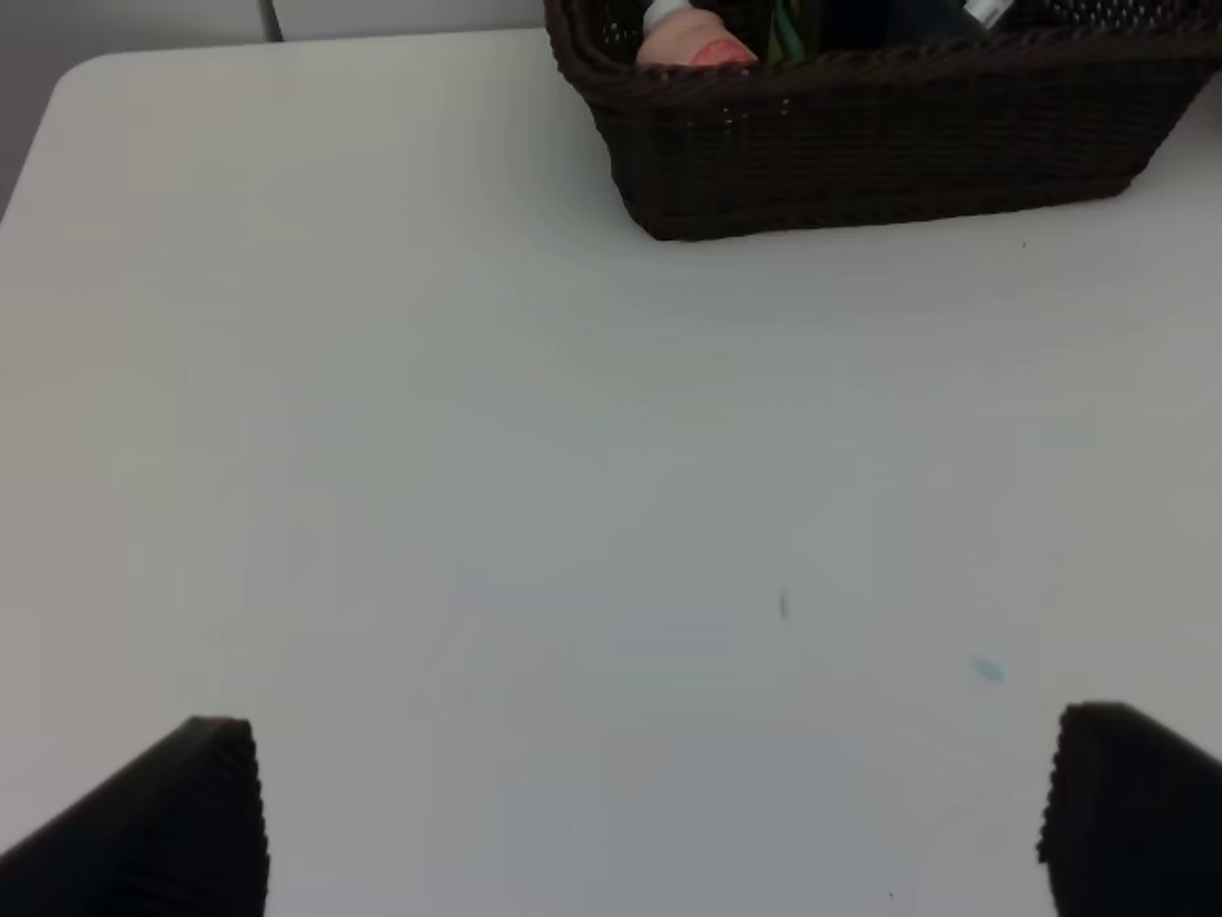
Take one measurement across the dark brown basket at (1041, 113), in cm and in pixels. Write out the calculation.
Real span: about 23.7 cm
Edge pixels: (594, 120), (1177, 120)
Span in the image = 1177 - 594 = 583 px
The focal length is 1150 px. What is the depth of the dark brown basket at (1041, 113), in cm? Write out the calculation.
Distance from the camera = focal length * real span / span in the image = 1150 * 23.7 / 583 = 46.7 cm
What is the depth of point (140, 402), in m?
0.465
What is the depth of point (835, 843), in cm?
35.4
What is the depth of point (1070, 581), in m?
0.412
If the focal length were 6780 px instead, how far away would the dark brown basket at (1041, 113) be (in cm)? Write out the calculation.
Distance from the camera = focal length * real span / span in the image = 6780 * 23.7 / 583 = 275.6 cm
